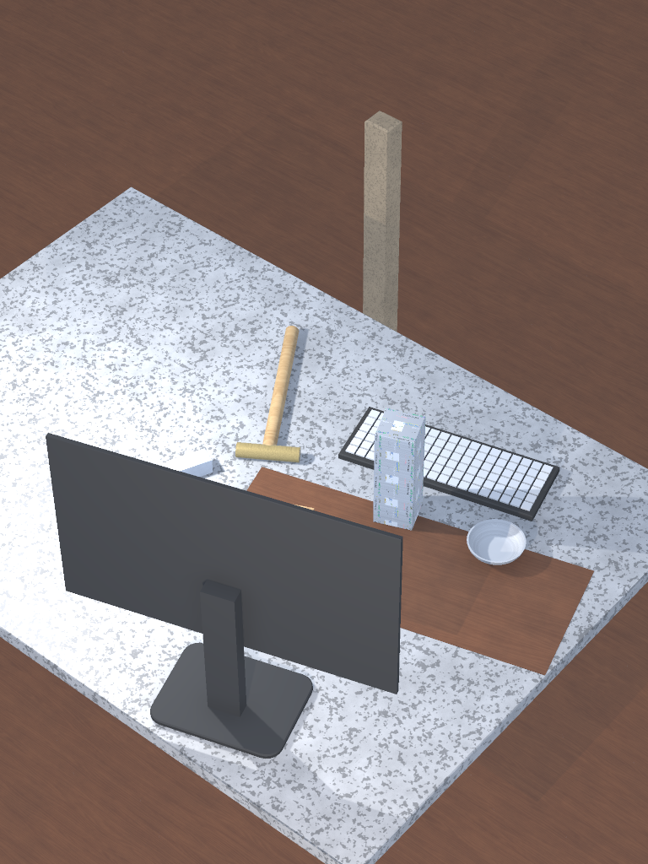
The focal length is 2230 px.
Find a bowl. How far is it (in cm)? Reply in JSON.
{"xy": [496, 542], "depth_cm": 370.9}
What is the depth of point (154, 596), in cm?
336.6
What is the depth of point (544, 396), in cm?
523.3
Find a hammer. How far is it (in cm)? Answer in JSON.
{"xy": [276, 411], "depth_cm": 390.3}
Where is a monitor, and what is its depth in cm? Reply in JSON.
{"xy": [229, 588], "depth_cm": 327.4}
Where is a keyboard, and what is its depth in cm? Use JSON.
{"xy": [466, 468], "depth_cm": 381.3}
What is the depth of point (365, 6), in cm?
637.8
